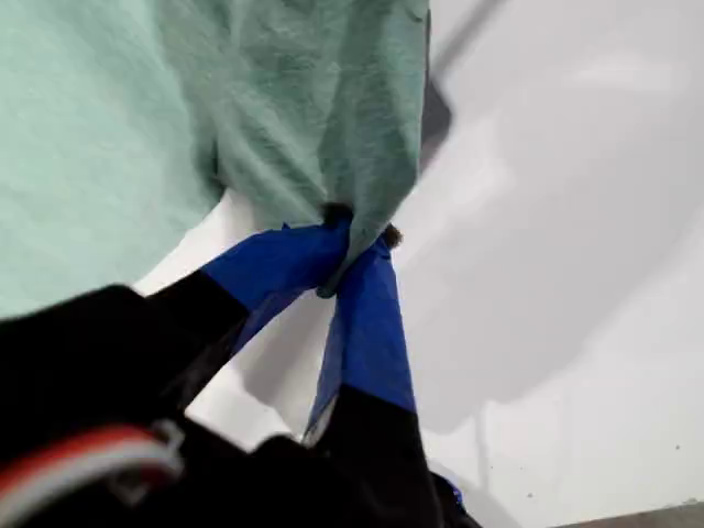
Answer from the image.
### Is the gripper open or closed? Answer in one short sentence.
The gripper is closed, with fabric pinched between its fingertips.

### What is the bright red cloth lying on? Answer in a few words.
The cloth is green, on a white surface.

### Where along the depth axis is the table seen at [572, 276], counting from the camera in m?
0.211

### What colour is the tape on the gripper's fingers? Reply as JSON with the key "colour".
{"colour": "blue"}

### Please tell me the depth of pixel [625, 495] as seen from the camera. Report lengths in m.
0.266

